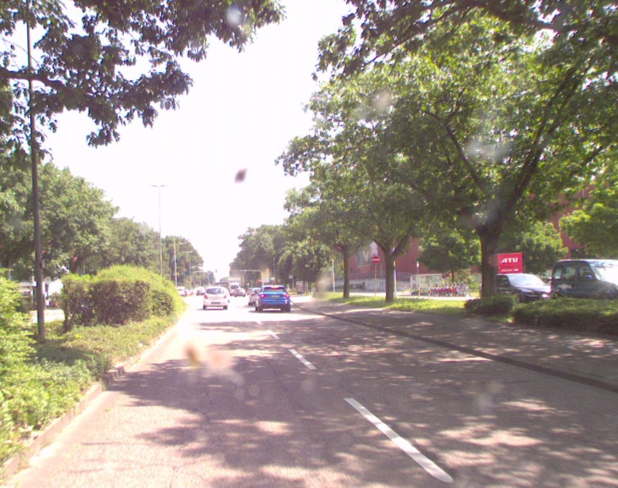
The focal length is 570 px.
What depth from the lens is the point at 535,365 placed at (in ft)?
33.7

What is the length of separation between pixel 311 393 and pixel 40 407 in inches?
150

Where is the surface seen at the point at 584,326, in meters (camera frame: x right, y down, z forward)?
(6.24, 1.95, 14.59)

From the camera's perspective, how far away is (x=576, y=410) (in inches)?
280

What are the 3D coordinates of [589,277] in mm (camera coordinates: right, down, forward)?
(8882, 1161, 20622)

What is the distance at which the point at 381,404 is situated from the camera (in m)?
7.27

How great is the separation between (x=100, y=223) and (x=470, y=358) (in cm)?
5315

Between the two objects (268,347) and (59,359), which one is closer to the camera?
(59,359)

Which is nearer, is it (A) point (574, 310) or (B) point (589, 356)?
(B) point (589, 356)

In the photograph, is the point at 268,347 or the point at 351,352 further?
the point at 268,347

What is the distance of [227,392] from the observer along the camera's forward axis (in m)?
7.78

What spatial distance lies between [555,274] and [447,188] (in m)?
6.34

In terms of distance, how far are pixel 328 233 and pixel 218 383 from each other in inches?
1377

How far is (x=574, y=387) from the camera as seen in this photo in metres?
8.62

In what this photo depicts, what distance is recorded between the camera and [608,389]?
333 inches

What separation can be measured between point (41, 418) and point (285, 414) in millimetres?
2751

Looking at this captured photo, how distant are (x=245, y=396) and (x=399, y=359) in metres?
4.76

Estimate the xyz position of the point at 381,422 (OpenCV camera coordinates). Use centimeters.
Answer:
(73, 194, 634)

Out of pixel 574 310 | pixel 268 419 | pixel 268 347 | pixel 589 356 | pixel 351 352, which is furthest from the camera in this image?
pixel 574 310

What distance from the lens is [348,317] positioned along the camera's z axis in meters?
24.4

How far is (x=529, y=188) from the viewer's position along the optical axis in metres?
19.8

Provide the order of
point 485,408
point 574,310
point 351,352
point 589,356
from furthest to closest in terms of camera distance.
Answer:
point 574,310 > point 351,352 > point 589,356 > point 485,408

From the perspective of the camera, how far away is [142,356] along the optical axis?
1173cm
